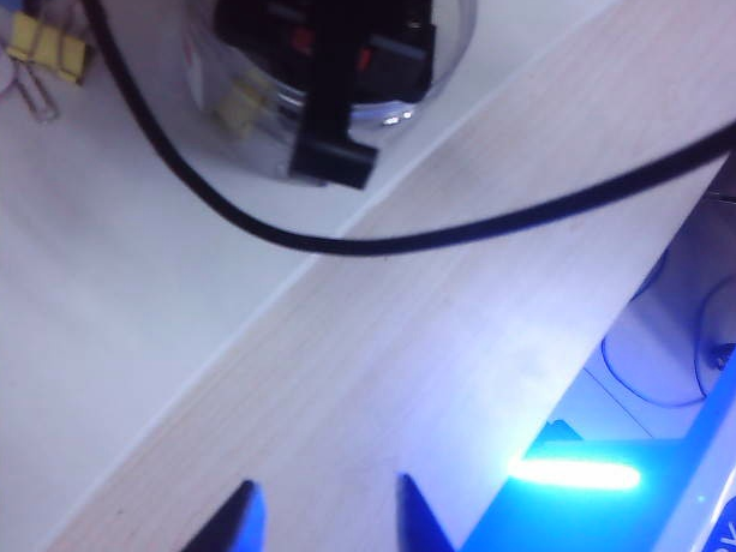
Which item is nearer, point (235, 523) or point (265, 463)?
point (235, 523)

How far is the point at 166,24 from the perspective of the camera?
225 mm

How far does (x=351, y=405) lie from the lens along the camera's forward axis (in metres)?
0.278

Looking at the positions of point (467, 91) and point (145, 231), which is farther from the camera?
point (467, 91)

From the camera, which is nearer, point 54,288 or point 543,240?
point 54,288

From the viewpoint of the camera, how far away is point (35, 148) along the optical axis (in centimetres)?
20.4

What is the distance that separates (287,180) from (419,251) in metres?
0.101

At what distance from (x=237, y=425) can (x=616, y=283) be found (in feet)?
0.793

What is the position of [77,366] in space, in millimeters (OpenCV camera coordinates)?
(-102, 32, 196)

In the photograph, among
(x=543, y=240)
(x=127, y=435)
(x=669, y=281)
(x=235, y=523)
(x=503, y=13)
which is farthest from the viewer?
(x=669, y=281)

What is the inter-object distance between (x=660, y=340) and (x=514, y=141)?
1.095 meters

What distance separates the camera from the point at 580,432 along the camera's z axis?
1136 mm

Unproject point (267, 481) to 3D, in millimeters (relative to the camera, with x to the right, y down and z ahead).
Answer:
(-48, 98, 261)

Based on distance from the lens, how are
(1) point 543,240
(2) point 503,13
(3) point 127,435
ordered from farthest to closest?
(1) point 543,240 > (2) point 503,13 > (3) point 127,435

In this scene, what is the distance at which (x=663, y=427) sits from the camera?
3.932ft

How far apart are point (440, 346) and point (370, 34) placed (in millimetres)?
196

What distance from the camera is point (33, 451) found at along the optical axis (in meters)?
0.187

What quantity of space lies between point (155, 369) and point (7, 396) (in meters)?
0.047

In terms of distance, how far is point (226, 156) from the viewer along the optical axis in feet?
0.731

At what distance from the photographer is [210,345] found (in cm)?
20.9

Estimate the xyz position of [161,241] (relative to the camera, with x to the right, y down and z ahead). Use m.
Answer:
(-0.079, -0.013, 0.211)

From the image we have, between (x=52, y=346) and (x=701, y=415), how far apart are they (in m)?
0.377

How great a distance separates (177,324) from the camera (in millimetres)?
207
